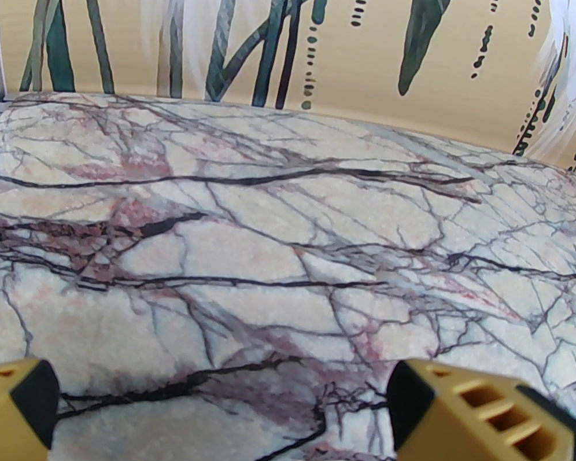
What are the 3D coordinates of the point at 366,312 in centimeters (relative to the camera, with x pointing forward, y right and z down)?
(24.9, 5.3, 5.4)

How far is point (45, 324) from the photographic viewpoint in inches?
7.19

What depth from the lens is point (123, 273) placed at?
0.224m

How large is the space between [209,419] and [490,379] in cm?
14.4

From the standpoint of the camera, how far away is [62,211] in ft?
0.796

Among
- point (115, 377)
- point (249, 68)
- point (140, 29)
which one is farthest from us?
point (249, 68)

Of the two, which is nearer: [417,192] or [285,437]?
[285,437]

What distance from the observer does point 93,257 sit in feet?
0.737

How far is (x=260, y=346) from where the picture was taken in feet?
0.704

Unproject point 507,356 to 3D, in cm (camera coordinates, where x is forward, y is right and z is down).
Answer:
(24.4, 17.3, 9.9)

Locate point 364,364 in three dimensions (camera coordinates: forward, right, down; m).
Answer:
(0.220, 0.048, 0.081)

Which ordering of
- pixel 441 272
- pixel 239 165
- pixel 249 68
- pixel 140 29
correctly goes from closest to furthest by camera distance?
pixel 441 272 → pixel 239 165 → pixel 140 29 → pixel 249 68

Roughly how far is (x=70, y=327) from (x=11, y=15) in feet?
1.217

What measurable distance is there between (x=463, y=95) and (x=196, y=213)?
0.402 metres

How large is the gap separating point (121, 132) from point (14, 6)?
0.726ft

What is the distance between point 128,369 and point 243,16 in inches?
13.89

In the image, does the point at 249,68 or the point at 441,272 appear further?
the point at 249,68

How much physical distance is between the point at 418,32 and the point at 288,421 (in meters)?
0.422

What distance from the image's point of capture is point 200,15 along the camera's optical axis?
353mm

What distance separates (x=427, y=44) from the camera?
0.406 metres

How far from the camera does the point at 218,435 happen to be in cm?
17.2

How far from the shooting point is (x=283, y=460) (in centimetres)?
17.0

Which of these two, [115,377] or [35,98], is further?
[35,98]
